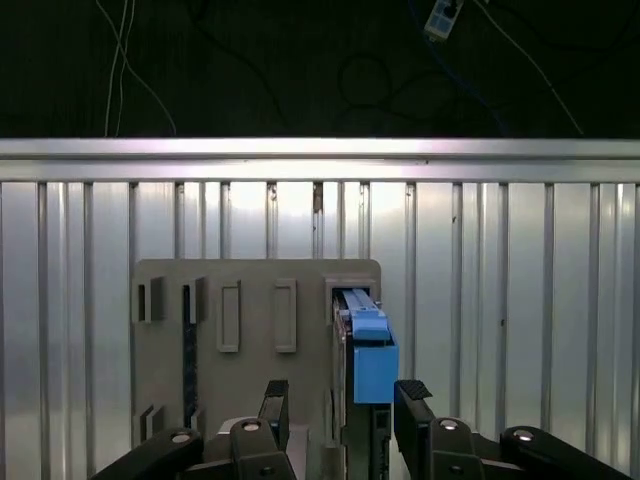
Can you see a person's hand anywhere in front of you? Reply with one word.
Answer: No
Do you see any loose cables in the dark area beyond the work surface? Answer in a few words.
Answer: Yes, several thin cables.
Find the distance between point (177, 82) and the camera. Give it in inches. A rough figure will do. Just the number.
Answer: 45
What's the depth of the spot at pixel (372, 354) in this frame (inches)? A rough figure will do. Just the number.
Answer: 7
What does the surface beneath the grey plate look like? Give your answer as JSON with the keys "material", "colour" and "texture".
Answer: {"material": "metal", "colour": "silver", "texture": "ridged, with parallel grooves"}
